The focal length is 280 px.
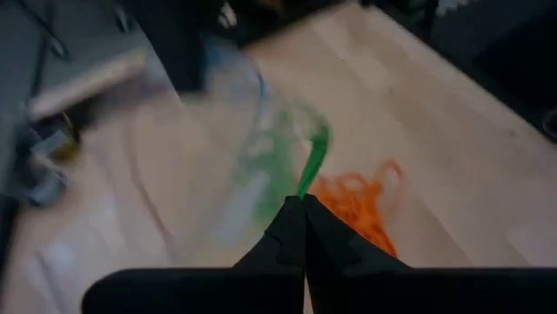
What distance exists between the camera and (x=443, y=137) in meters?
0.354

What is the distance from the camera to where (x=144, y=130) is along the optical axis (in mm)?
506

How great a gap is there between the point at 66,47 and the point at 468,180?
306.2cm

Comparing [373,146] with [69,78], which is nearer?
[373,146]

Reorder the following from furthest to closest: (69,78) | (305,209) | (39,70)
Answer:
(39,70), (69,78), (305,209)

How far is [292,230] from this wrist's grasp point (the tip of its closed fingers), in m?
0.035

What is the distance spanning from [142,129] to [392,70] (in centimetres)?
43.7

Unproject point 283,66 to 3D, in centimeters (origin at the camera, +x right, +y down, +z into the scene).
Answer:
(0.5, -16.5, 50.2)

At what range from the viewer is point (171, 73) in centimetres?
14.4

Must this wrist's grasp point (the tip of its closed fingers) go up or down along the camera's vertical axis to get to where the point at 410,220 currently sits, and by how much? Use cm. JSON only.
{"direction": "down", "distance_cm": 4.8}

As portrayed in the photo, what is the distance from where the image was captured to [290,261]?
0.198 feet

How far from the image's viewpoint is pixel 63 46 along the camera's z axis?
7.556ft

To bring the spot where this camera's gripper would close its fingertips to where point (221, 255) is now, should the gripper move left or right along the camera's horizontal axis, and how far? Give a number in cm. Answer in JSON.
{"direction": "left", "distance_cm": 8.2}

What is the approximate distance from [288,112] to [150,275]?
41.7cm

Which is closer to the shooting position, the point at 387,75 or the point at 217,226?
the point at 217,226

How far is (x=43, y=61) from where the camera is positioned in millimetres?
2360

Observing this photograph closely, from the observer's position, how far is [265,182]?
38.5 centimetres

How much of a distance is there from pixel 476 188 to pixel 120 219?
469mm

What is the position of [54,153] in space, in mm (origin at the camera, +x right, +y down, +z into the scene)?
(-407, -12, 501)

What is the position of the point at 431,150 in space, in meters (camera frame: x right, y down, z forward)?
(0.188, -0.011, 0.349)

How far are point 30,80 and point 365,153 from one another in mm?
2894

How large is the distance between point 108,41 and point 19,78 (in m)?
0.829

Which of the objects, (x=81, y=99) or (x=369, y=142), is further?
(x=81, y=99)

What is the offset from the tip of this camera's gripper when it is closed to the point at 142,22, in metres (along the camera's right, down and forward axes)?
(-0.082, -0.090, 0.036)

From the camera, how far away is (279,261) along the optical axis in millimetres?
60

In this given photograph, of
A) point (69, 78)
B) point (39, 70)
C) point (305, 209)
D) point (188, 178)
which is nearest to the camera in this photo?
point (305, 209)

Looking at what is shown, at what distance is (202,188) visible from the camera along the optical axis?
406 millimetres
